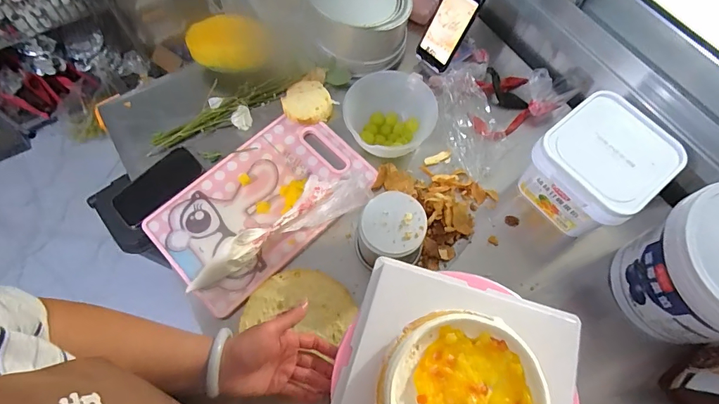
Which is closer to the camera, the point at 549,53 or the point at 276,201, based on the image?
the point at 276,201

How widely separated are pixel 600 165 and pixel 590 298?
10.94 inches

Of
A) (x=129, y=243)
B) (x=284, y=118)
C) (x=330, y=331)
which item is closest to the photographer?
(x=330, y=331)

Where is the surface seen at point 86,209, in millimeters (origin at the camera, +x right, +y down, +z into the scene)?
(-1033, 28, 1554)

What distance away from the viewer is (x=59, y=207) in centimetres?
155.9

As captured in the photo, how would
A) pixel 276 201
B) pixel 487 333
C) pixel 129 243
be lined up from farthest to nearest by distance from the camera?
pixel 129 243, pixel 276 201, pixel 487 333

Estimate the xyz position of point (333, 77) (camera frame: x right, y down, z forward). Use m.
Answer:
(-0.050, -0.245, 0.803)

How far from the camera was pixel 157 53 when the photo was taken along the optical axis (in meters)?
1.479

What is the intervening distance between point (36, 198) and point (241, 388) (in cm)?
157.7

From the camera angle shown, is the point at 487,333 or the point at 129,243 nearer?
the point at 487,333

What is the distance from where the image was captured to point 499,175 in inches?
30.21

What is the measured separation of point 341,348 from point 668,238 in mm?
451

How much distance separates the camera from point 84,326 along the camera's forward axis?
43.3 cm

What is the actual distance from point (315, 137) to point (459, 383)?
0.493 meters

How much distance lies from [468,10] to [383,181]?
1.114 ft

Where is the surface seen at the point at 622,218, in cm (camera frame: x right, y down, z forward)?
(37.7, 2.4, 58.4)

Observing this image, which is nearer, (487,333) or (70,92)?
(487,333)

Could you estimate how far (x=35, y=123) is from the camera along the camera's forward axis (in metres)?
1.598

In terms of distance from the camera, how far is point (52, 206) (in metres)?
1.565

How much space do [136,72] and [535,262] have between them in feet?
5.026

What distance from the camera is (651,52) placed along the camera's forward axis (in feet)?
2.362

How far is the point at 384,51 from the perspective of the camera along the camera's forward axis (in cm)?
78.6

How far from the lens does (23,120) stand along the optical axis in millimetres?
1598
